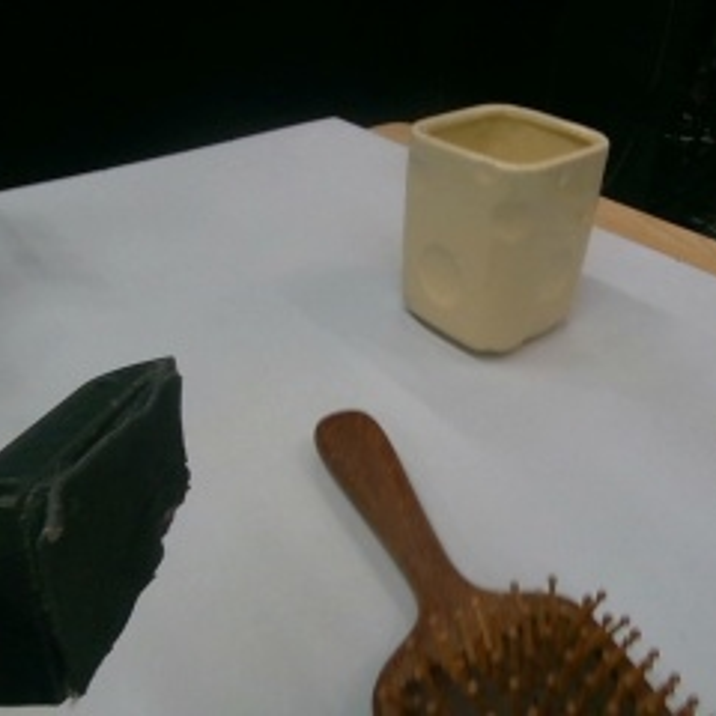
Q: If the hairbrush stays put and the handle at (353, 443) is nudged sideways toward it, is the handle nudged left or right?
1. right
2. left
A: 1
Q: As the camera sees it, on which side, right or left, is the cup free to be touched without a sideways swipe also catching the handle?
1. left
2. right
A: 2
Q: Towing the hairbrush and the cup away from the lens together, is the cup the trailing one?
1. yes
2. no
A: 2
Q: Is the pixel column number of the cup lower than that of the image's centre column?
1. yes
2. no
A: 2
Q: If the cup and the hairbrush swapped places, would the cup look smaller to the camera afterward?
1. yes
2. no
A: 2
